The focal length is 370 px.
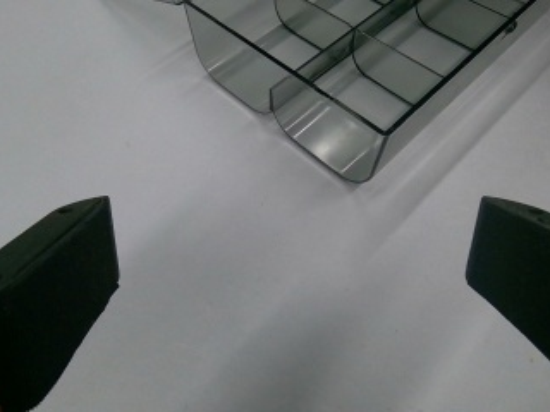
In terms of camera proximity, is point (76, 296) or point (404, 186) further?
point (404, 186)

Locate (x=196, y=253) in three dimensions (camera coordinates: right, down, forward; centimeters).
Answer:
(-3.5, 2.1, 16.4)

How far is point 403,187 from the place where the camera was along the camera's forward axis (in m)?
0.177

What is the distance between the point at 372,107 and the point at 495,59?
82 mm

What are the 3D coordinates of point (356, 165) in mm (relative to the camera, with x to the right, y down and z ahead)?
(35, -18, 164)

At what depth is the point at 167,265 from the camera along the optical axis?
16.1cm

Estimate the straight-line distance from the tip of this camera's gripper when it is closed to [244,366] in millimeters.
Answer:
63

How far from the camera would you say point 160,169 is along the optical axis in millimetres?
185

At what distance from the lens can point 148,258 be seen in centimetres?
16.3

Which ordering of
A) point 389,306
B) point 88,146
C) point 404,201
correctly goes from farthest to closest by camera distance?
point 88,146 > point 404,201 > point 389,306

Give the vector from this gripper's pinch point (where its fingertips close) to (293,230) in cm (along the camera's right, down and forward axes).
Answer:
(0.1, 0.4, 5.4)

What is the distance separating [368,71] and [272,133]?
0.069 meters

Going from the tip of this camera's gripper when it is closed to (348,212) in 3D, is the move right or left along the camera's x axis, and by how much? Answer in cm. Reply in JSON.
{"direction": "right", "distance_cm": 2.7}

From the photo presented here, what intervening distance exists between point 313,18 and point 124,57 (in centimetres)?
12.1

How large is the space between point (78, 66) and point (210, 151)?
0.362ft

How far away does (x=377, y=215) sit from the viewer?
170mm

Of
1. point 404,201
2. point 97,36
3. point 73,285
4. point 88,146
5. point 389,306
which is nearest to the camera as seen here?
point 73,285

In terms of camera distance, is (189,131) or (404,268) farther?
(189,131)

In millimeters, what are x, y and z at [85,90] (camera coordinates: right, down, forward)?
(-111, -68, 213)

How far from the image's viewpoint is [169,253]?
0.164 metres

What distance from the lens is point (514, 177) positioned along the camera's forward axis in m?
0.178

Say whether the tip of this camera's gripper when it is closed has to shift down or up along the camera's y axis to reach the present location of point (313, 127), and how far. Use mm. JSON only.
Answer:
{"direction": "up", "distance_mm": 48}

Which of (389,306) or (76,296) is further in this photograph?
(389,306)

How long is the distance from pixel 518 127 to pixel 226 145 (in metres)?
0.149

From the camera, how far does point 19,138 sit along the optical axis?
197 mm

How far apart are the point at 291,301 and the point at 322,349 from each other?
0.072 ft

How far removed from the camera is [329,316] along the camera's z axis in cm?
14.9
